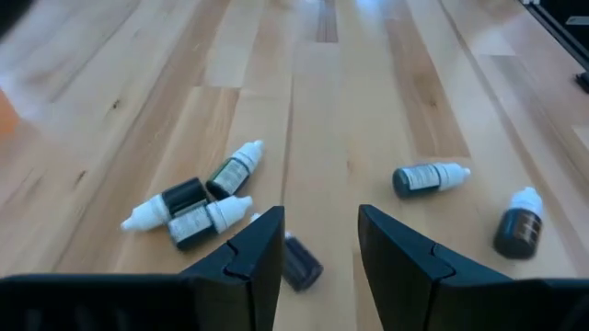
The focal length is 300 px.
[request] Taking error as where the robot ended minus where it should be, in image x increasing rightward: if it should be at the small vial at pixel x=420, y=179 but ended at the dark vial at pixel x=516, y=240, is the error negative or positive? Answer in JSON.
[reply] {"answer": "positive"}
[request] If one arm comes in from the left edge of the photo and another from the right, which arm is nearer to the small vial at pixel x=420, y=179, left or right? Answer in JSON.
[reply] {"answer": "right"}
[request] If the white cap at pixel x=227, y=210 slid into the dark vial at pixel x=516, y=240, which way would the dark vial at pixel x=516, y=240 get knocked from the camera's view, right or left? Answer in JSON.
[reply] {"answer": "right"}
